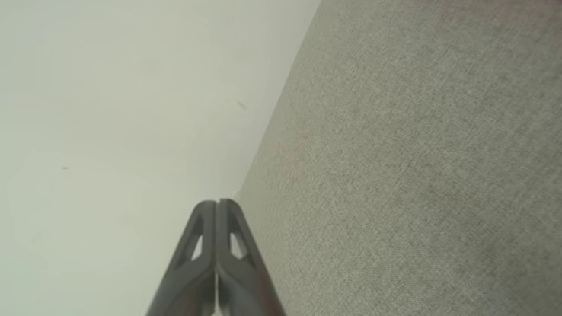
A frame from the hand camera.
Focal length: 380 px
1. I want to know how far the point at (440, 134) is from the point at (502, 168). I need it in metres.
Approximately 0.041 metres.
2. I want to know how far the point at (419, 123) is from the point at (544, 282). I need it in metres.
Approximately 0.103 metres.
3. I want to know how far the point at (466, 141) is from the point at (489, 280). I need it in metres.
Approximately 0.067 metres.
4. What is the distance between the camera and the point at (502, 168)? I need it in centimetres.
The depth is 17.2 centimetres.
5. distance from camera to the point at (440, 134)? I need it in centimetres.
It's 20.8 centimetres away.
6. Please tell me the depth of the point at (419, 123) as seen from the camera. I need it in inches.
It's about 8.7 inches away.
